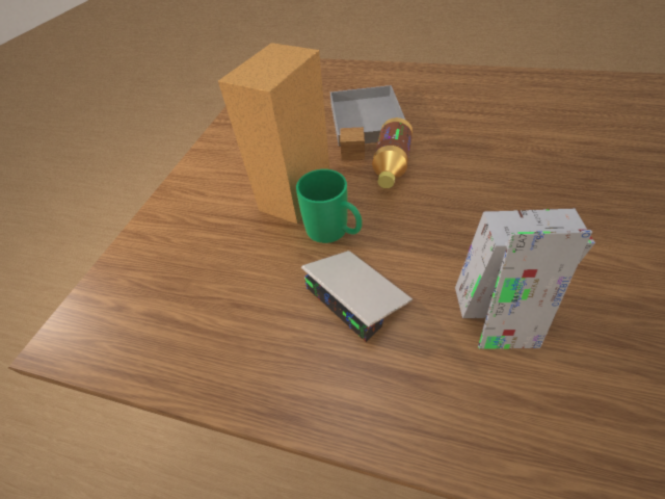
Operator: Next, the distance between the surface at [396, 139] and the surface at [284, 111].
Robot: 0.266 m
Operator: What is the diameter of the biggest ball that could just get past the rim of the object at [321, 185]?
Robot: 0.074 m
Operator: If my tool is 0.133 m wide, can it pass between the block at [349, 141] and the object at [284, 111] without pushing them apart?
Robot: No
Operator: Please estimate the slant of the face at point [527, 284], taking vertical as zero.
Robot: 15 deg
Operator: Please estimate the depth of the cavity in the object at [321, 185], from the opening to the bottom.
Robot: 0.097 m
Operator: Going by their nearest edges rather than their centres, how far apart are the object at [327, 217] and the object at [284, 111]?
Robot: 0.012 m
